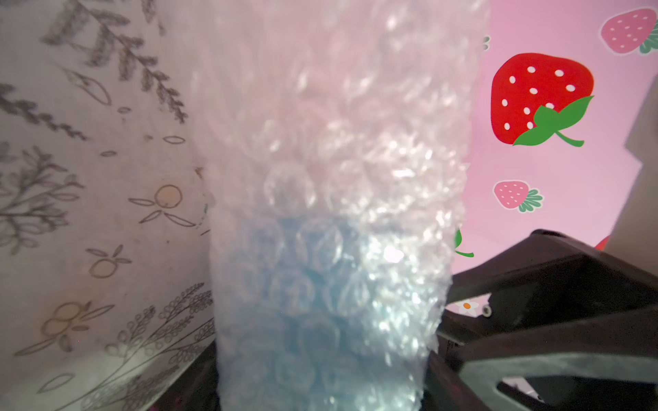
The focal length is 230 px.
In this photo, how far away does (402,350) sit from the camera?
6.5cm

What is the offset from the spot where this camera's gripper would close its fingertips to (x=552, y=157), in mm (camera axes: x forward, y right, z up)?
(398, 496, 158)

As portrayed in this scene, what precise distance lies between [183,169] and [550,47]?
687mm

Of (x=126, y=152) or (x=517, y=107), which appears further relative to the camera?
(x=517, y=107)

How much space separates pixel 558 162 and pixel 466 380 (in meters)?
0.62

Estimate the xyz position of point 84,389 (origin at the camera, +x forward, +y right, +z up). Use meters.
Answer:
(0.068, -0.071, -0.050)

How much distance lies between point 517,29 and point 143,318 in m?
0.72

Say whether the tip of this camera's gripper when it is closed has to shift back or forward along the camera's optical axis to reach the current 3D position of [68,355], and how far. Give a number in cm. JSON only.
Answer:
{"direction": "back", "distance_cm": 3.1}

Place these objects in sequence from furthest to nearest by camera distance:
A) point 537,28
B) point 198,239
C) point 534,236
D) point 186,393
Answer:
point 537,28 → point 534,236 → point 198,239 → point 186,393

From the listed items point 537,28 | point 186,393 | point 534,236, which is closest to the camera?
point 186,393

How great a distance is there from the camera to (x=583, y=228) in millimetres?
501

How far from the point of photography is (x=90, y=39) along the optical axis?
0.06 m

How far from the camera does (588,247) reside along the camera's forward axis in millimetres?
108

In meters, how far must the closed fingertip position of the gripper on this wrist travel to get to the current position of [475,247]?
0.68

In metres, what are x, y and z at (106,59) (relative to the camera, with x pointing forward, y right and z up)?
(0.065, -0.061, 0.040)

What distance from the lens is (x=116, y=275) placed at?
2.80 inches

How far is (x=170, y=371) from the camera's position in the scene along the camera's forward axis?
0.287 feet

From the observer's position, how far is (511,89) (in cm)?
50.1

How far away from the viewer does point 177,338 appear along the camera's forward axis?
0.09 metres

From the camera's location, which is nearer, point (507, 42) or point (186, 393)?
point (186, 393)

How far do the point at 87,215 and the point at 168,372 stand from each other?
0.06 meters

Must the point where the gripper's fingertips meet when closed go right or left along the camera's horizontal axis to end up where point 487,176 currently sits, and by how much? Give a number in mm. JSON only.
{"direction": "right", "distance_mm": 408}

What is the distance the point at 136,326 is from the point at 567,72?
71.7cm

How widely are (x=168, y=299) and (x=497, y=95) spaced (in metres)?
0.68

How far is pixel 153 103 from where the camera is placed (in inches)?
2.94

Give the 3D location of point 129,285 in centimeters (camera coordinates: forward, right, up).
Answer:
(7.4, -6.2, -2.2)
